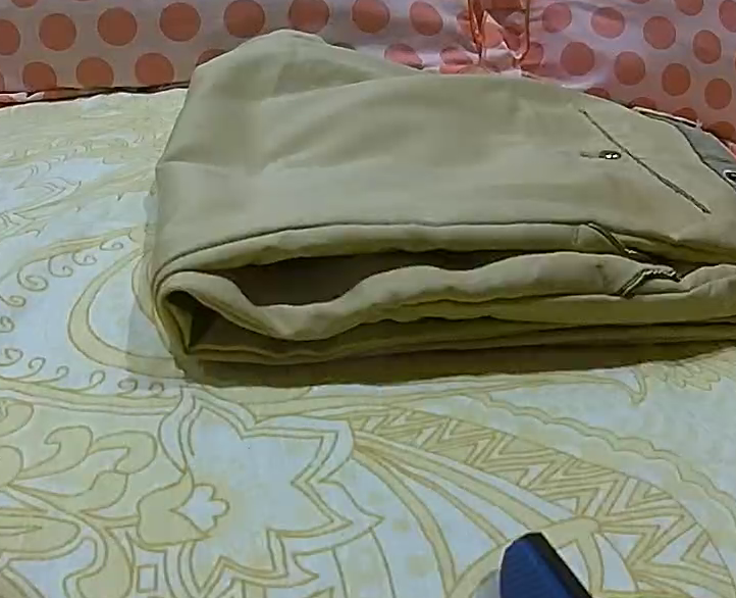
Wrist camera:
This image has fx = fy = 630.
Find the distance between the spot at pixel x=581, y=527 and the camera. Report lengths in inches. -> 5.0 in
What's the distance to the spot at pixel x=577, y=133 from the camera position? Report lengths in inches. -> 12.5 in
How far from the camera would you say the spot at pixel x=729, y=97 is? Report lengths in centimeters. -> 45.9 cm
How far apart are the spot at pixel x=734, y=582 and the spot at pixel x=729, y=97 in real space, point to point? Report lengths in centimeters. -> 47.8 cm
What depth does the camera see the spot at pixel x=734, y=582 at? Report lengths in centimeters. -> 11.5 cm
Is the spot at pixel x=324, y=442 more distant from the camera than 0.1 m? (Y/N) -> Y
